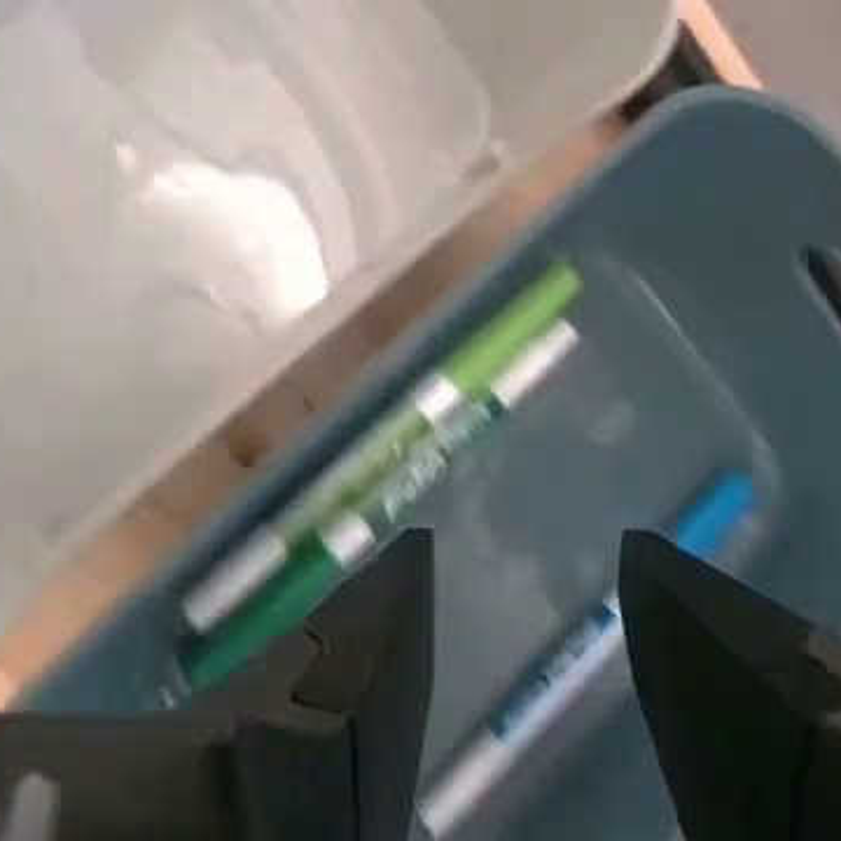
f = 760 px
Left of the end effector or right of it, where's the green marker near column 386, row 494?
Left

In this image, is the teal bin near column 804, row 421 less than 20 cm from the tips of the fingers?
Yes

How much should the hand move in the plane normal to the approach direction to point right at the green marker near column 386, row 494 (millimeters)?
29 mm left; 30 mm down

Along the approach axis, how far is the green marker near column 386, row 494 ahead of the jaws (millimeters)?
83 mm

